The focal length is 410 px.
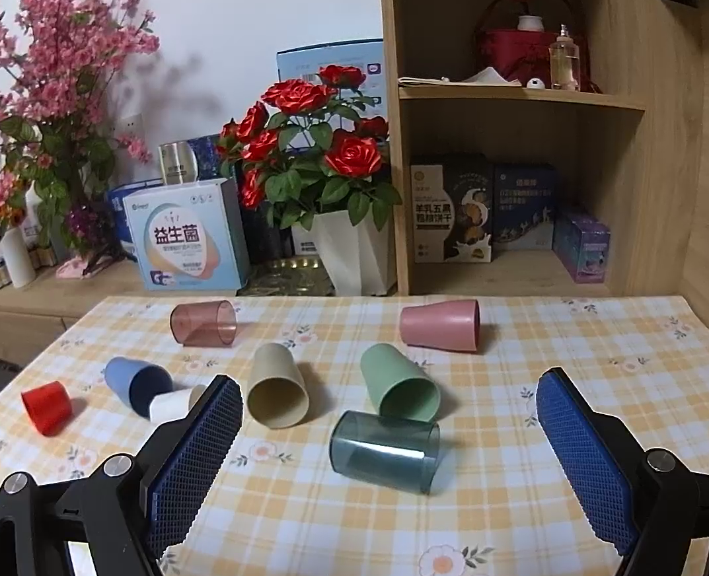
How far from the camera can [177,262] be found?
2.832ft

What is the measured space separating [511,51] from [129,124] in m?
1.07

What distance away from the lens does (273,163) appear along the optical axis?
59.6 centimetres

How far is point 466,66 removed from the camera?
78.6cm

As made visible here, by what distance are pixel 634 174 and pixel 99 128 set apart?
4.686ft

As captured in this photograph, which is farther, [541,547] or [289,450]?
[289,450]

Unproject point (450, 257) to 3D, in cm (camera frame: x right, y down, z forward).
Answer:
(21.0, -6.7, 87.9)

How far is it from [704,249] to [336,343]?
2.124 ft

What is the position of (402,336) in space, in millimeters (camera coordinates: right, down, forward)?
(67, 68, 566)

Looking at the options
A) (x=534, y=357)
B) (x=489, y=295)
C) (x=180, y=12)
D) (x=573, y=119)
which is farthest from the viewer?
(x=180, y=12)

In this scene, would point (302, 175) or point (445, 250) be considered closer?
point (302, 175)

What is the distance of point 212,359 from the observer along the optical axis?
1.933 feet

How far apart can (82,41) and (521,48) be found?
1.02 m

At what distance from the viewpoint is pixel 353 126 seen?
2.307ft

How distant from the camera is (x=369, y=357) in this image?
0.48m

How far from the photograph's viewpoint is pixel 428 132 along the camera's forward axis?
0.90 m

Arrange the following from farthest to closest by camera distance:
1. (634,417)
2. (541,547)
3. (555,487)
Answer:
(634,417) → (555,487) → (541,547)

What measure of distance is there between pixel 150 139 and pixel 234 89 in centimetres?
31.6

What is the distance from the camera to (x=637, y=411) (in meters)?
0.39

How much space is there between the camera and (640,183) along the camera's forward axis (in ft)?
1.78

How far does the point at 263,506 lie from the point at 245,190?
1.668 feet

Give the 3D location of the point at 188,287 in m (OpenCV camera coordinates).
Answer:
(-0.382, 0.001, 0.886)
